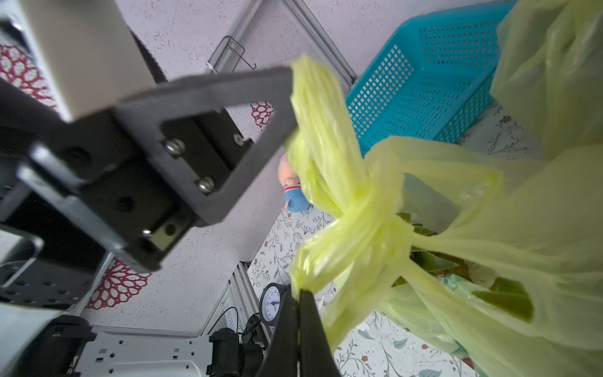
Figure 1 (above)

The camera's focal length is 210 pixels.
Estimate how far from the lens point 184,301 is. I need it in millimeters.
It's 712 mm away.
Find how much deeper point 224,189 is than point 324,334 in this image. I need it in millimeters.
Around 35 mm deeper.
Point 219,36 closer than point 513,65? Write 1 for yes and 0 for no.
0
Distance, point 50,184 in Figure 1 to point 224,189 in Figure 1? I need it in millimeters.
Around 63 mm, point to point.
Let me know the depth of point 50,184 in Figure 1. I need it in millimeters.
The depth is 80 mm.
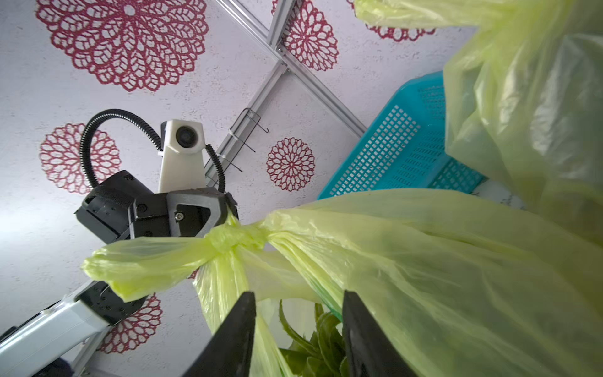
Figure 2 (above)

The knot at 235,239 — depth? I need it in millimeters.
The knot at 235,239 sits about 141 mm away.
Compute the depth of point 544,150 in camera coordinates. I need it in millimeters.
112 mm.
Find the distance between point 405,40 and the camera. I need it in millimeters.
Around 408 mm.
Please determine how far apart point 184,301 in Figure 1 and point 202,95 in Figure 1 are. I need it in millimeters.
roughly 822 mm
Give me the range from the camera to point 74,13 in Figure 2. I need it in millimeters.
About 520 mm.
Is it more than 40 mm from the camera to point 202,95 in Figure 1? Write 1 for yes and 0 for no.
1
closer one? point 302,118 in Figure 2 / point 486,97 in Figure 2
Point 486,97 in Figure 2 is closer to the camera.
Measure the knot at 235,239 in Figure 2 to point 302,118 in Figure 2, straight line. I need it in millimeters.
That's roughly 625 mm.
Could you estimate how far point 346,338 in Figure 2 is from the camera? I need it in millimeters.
Point 346,338 in Figure 2 sits about 89 mm away.
